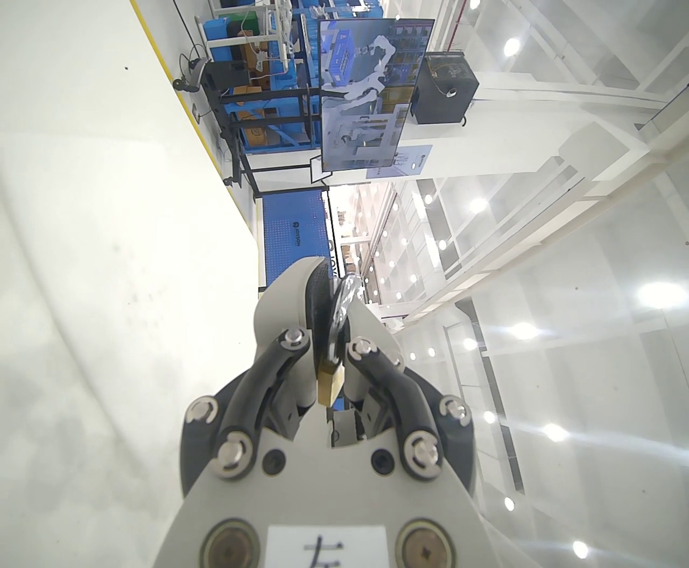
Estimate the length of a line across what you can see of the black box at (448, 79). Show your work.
Real size ≈ 81.6 cm
Opposite edges: (436, 123), (456, 51)
Apparent size = √((456 - 436)² + (123 - 51)²) = 75 px
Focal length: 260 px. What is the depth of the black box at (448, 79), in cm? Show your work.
Depth = focal length × real size / apparent size = 260 × 81.6 / 75 = 282.9 cm
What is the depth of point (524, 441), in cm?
388.8
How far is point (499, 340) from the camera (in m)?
4.376
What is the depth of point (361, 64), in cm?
196.0
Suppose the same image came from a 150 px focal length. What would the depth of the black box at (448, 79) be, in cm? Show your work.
Depth = focal length × real size / apparent size = 150 × 81.6 / 75 = 163.2 cm
